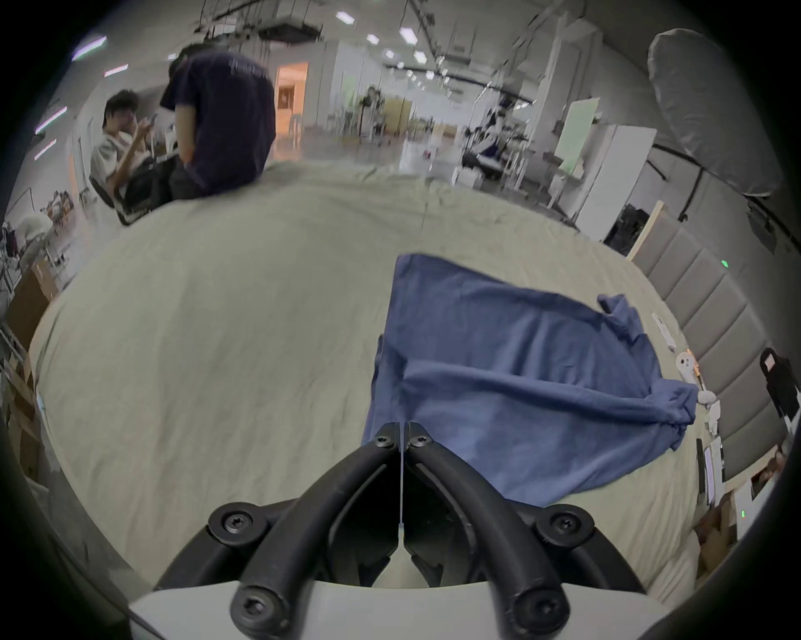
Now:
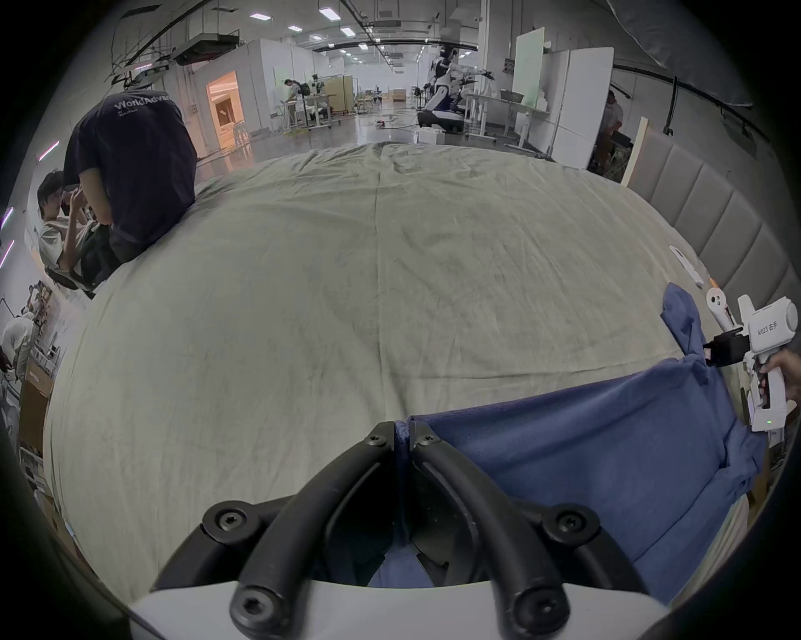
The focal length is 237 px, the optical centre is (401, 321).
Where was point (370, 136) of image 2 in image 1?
[413, 162]
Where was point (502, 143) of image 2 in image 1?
[534, 200]
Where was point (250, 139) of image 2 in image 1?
[302, 132]
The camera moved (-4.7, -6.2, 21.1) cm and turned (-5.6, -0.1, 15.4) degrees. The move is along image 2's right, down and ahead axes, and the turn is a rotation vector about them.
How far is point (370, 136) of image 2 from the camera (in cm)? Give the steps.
In image 1: (413, 162)
Lens distortion: too large to triangulate
Depth: about 268.0 cm
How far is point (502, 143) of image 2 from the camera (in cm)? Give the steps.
In image 1: (534, 200)
Lens distortion: too large to triangulate
Depth: about 252.6 cm
